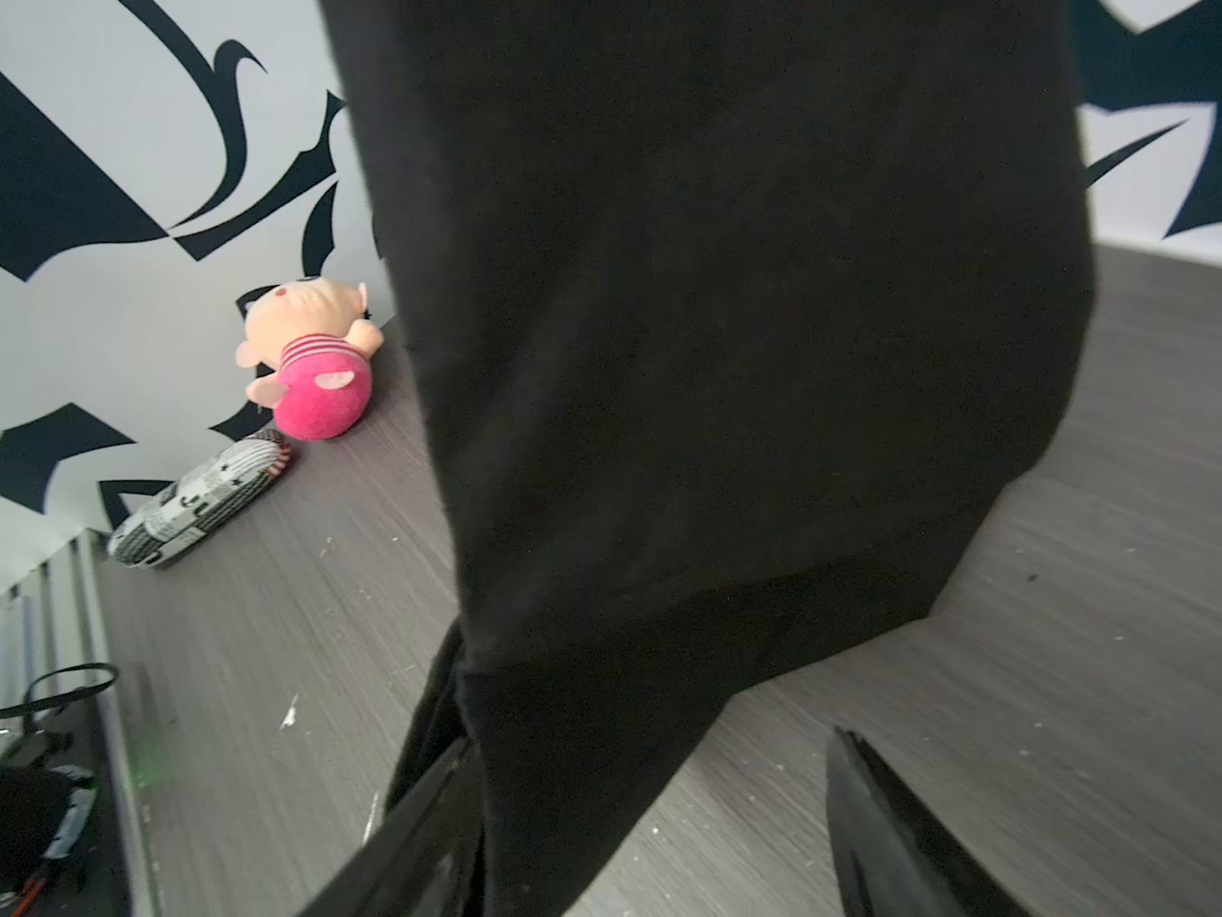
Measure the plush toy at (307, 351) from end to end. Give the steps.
True size ≈ 15.8 cm
Endpoints: (288, 434), (325, 278)
Size in the image = √((325 - 288)² + (434 - 278)²) = 160 px
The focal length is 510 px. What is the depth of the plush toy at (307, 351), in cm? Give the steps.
Distance = focal length · true size / size in the image = 510 · 15.8 / 160 = 50.4 cm
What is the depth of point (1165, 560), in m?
0.26
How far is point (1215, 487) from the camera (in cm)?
27.2
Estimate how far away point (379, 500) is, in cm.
43.8
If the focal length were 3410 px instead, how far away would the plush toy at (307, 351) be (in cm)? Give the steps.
Distance = focal length · true size / size in the image = 3410 · 15.8 / 160 = 336.7 cm
